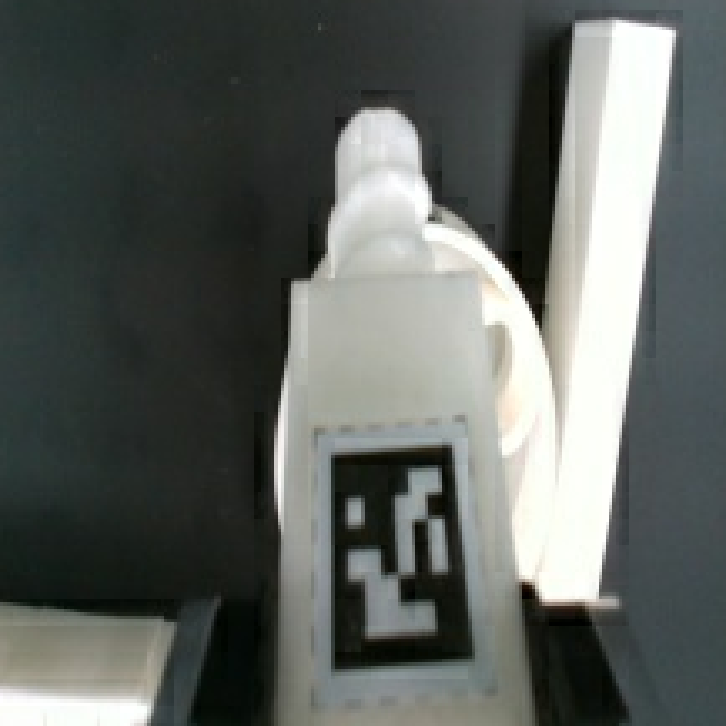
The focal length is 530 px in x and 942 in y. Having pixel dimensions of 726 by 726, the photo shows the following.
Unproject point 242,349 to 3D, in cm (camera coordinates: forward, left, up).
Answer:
(21.0, 4.8, 0.3)

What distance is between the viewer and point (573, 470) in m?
0.193

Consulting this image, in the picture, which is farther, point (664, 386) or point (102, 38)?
point (664, 386)

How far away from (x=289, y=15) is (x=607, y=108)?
0.110 metres

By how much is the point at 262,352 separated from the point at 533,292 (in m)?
0.109

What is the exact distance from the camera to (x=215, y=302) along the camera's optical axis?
8.14 inches

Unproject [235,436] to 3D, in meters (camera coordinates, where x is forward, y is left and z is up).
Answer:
(0.217, 0.052, -0.017)

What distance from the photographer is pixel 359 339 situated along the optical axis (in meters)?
0.087

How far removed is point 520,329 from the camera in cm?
18.8

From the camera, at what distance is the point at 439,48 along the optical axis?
7.63 inches

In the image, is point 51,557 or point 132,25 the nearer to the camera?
point 132,25

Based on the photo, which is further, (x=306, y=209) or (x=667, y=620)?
(x=667, y=620)

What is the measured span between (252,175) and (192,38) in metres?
0.034

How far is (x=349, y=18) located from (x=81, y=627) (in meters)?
0.175

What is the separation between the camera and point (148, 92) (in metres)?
0.192

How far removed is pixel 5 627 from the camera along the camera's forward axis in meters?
0.216

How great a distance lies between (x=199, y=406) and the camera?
214 mm

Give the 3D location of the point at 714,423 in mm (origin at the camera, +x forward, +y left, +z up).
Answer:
(225, -150, -14)

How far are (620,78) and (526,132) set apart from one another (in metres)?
0.038

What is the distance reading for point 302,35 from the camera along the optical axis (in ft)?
0.628

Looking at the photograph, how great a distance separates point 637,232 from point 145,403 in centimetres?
18.6
